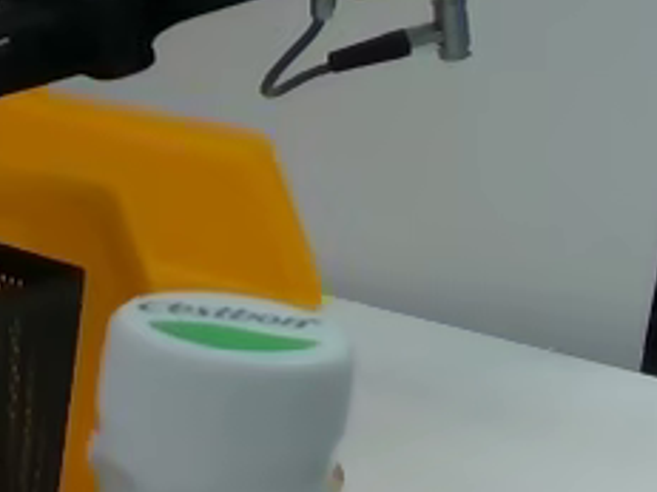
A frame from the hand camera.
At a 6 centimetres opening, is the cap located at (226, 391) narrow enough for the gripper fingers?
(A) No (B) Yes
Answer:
B
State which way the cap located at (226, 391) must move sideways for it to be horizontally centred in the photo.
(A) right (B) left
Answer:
A
